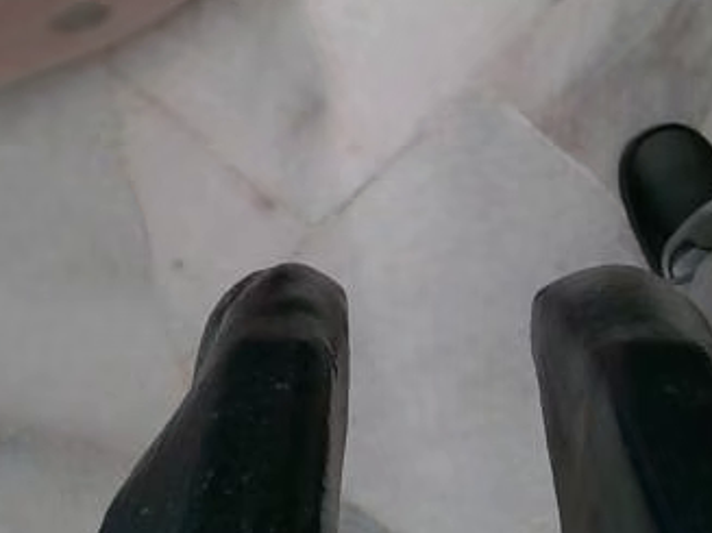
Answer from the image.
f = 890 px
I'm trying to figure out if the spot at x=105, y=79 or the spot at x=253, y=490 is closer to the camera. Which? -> The spot at x=253, y=490
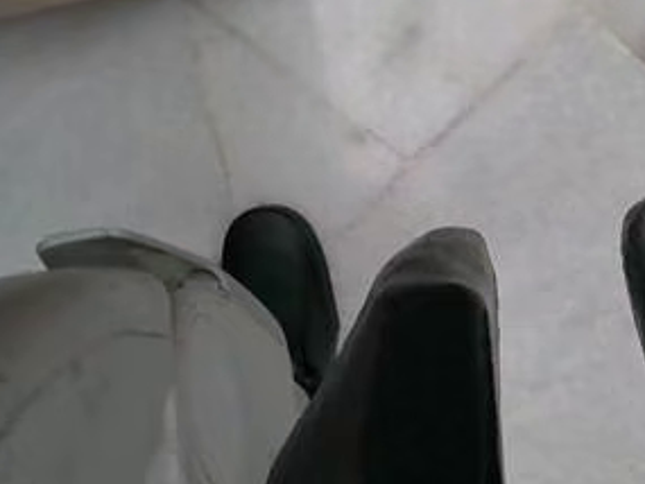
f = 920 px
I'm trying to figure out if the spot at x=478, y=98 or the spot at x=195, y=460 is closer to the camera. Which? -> The spot at x=195, y=460
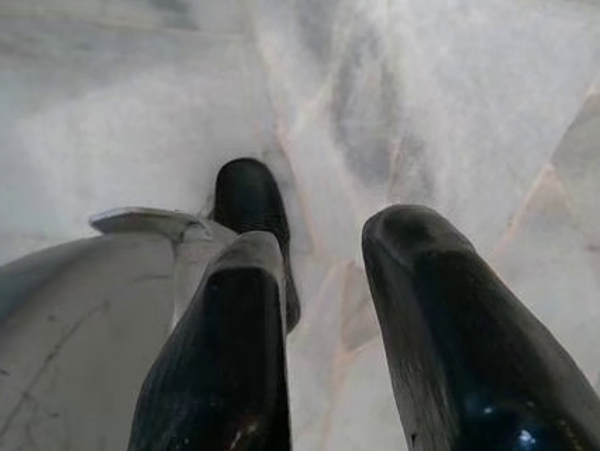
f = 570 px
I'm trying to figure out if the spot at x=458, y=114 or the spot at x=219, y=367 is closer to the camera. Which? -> The spot at x=219, y=367
